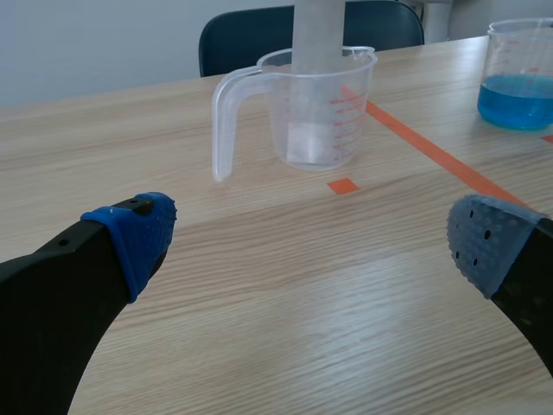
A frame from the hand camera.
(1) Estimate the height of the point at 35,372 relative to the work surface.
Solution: 9.6 cm
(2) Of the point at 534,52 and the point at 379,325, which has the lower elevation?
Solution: the point at 379,325
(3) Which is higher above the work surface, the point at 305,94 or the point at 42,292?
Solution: the point at 42,292
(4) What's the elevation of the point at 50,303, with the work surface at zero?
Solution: 10.3 cm
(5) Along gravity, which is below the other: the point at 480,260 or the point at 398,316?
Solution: the point at 398,316
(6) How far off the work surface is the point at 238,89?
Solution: 8.0 cm
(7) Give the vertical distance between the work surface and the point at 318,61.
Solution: 7.8 cm
